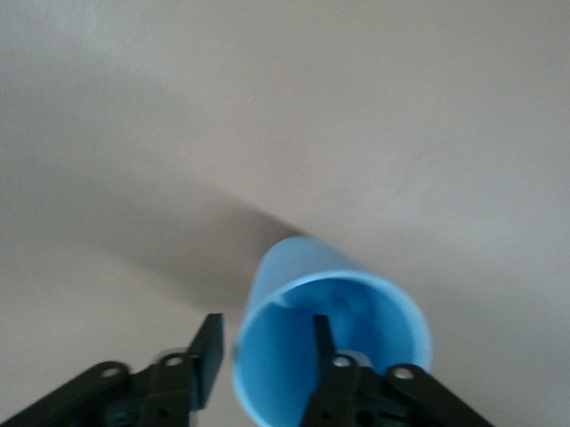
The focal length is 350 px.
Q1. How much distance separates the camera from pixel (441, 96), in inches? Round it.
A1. About 9 in

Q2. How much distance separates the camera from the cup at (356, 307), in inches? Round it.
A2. About 8 in

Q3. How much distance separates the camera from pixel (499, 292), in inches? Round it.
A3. About 10 in

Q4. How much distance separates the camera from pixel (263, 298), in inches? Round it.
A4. About 5 in

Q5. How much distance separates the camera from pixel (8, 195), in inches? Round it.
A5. About 8 in

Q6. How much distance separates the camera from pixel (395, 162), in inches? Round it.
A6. About 9 in

